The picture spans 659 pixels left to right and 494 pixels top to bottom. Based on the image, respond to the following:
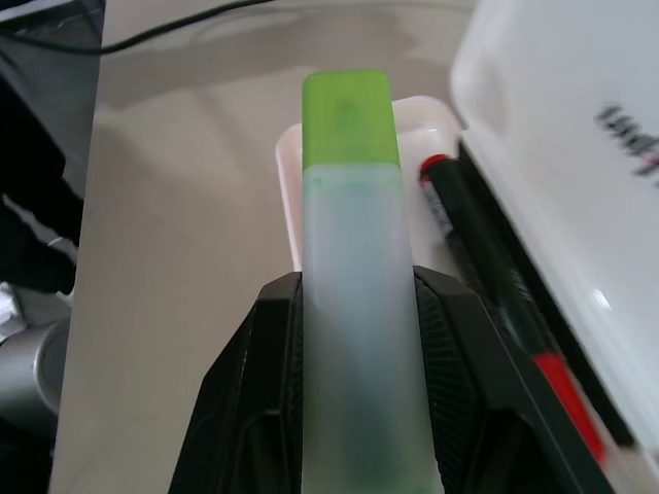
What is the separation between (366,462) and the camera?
0.075 metres

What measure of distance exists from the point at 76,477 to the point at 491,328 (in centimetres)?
16.3

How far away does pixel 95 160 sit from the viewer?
24.5cm

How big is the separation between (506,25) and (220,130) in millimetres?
158

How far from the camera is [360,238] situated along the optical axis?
0.092m

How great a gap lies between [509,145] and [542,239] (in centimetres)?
4.7

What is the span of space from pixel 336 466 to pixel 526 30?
180mm

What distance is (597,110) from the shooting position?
140 mm

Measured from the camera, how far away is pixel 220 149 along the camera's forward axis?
0.233m

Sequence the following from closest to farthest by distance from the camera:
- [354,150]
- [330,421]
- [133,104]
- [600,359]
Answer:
[330,421] → [354,150] → [600,359] → [133,104]

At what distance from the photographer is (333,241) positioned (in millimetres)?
93

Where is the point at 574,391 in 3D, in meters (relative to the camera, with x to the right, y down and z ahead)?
(0.077, 0.045, 0.125)

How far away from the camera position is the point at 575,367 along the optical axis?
13.5 cm

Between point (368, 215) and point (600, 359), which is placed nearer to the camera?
point (368, 215)

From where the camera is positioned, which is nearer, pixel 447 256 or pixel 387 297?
pixel 387 297

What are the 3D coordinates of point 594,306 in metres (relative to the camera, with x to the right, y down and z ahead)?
(0.098, 0.022, 0.146)

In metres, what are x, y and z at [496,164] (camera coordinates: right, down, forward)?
(0.079, -0.037, 0.185)

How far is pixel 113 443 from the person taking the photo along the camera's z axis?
0.508 ft

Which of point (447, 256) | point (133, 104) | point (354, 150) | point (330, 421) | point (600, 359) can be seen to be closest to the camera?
point (330, 421)

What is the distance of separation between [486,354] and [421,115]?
17.9 centimetres

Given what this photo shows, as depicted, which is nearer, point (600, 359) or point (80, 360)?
point (600, 359)

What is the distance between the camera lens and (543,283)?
0.150 meters

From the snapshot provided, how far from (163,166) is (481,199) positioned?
173 mm
